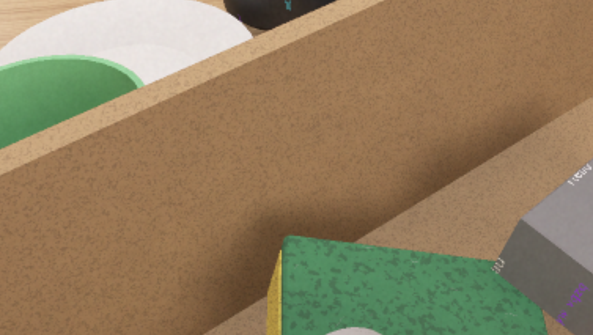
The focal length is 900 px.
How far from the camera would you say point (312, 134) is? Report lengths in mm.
357 mm
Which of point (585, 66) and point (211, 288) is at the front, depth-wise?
point (211, 288)
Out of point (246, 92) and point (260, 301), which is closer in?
point (246, 92)
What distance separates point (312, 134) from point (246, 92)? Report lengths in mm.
42 mm
